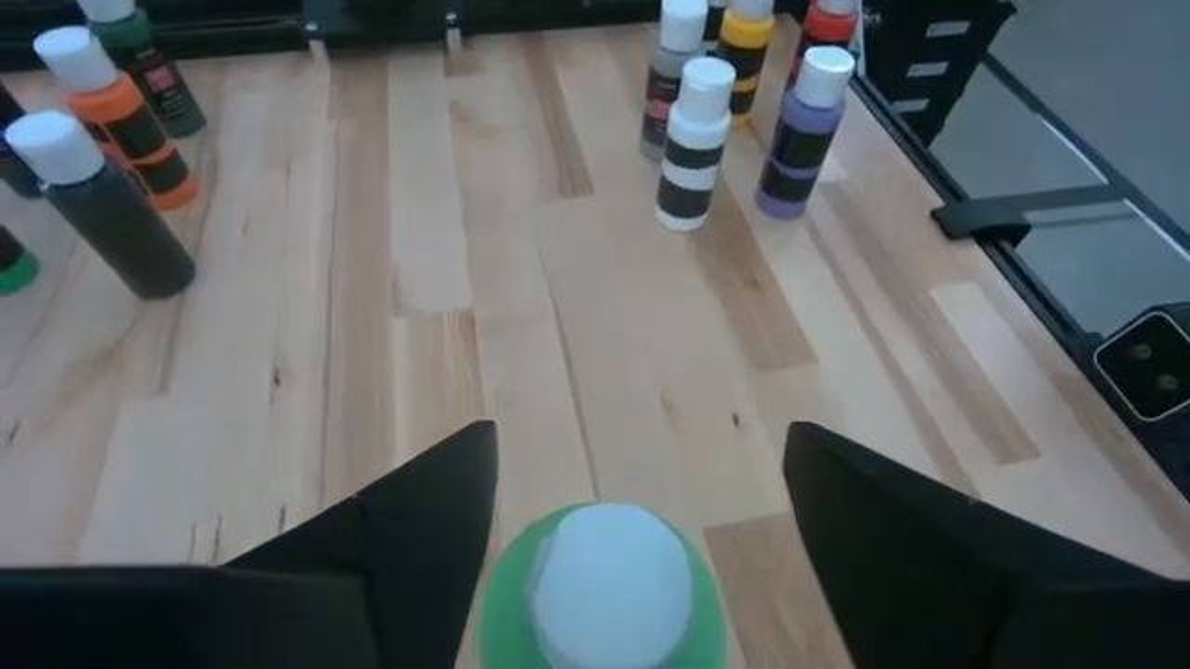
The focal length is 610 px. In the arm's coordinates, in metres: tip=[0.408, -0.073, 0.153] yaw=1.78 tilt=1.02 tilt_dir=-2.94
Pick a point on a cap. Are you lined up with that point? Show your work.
Cap: pixel (605, 562)
Spot straight below the gripper: (625, 648)
Error right in the image ≈ -0.009 m
Error up in the image ≈ -0.020 m (measured parallel to the ground, though from here the point appears above the landing spot)
Image right, in the arm's axes = (cos(yaw), sin(yaw)) = (cos(1.78), sin(1.78)) = (-0.208, 0.978)
Image up, in the arm's axes = (-sin(yaw), cos(yaw)) = (-0.978, -0.208)
Move = error right · image right + error up · image up = -0.009 · (-0.208, 0.978) + (-0.020) · (-0.978, -0.208) = (0.021, -0.005) m
New position = tip + move = (0.408, -0.073) + (0.021, -0.005) = (0.429, -0.078) m
Length of the move = √(0.021² + (-0.005)²) = 0.022 m
Lined up (within 0.02 m)? 0.022 ≥ 0.02, so no
